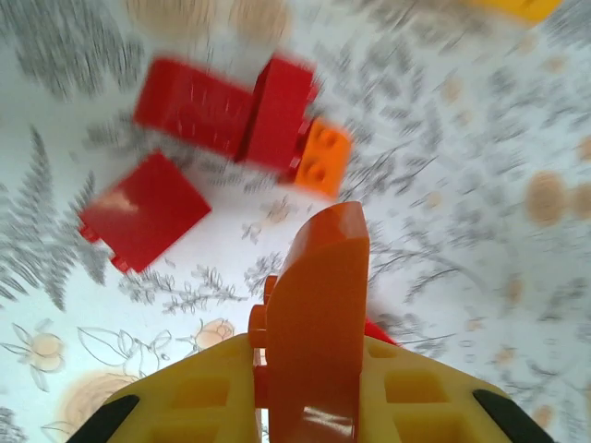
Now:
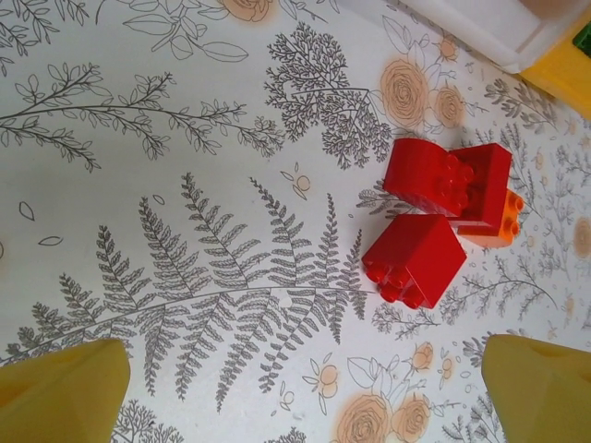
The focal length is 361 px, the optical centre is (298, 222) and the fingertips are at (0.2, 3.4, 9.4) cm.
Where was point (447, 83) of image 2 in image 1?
out of view
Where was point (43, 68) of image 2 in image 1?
out of view
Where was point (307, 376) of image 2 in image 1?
[8, 343]
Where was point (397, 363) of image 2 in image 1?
[168, 340]
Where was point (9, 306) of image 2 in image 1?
out of view
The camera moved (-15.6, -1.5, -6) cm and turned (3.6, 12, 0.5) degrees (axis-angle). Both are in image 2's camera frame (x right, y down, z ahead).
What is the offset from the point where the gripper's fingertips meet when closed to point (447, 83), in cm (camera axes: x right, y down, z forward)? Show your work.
Same point in image 1: out of view, so can't triangulate
Depth ≈ 23.3 cm
Right of the camera = (x - centre x) * depth / focal length = (447 - 298) * 23.3 / 361 = 9.6 cm
Down from the camera = (y - centre y) * depth / focal length = (83 - 222) * 23.3 / 361 = -9.0 cm
From the fingertips = (right, down, depth) - fingertips = (9.6, -9.0, 23.3) - (0.2, 3.4, 9.4) = (9.4, -12.4, 13.9) cm
Between the fingers? no
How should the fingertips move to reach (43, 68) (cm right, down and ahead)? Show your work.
Same point in image 1: out of view, so can't triangulate
Depth ≈ 12.2 cm
Right of the camera = (x - centre x) * depth / focal length = (43 - 298) * 12.2 / 361 = -8.6 cm
Down from the camera = (y - centre y) * depth / focal length = (68 - 222) * 12.2 / 361 = -5.2 cm
From the fingertips = (right, down, depth) - fingertips = (-8.6, -5.2, 12.2) - (0.2, 3.4, 9.4) = (-8.8, -8.6, 2.8) cm
Between the fingers? no
